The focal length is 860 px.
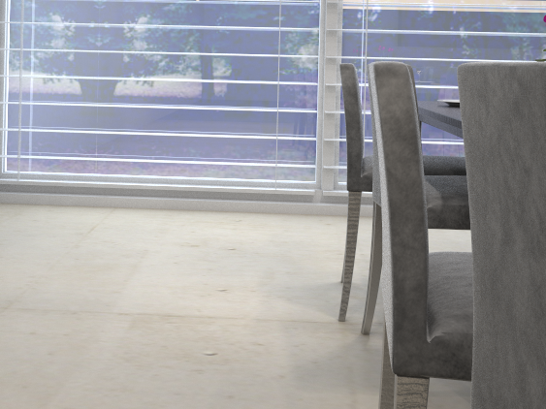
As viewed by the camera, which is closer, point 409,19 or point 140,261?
point 140,261

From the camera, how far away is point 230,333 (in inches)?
97.0

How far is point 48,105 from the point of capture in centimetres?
448

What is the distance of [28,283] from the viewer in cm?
289

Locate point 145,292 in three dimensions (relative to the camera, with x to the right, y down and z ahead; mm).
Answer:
(-414, 282, 2845)

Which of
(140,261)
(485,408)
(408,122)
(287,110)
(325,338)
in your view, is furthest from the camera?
(287,110)

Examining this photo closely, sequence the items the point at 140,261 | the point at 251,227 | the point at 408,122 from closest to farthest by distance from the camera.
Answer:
the point at 408,122 → the point at 140,261 → the point at 251,227

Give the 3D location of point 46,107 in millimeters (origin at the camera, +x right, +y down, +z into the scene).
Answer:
(-1205, -510, 4477)

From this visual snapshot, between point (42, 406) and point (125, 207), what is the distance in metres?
2.52

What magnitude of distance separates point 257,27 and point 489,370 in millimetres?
3608

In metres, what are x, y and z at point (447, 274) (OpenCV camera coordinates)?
(0.25, 0.10, 1.28)

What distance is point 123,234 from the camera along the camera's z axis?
3.74 m

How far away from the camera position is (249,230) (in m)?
3.93

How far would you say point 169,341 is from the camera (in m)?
2.37

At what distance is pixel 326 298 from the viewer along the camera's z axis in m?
2.87

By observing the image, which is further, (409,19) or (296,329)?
(409,19)

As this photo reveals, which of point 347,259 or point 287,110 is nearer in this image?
point 347,259

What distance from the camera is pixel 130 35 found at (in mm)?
4413

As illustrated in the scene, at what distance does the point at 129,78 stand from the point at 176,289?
1771 millimetres

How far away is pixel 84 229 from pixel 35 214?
0.43 m

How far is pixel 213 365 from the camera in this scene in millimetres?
2210

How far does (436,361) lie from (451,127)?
1349mm

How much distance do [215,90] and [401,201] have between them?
11.4ft
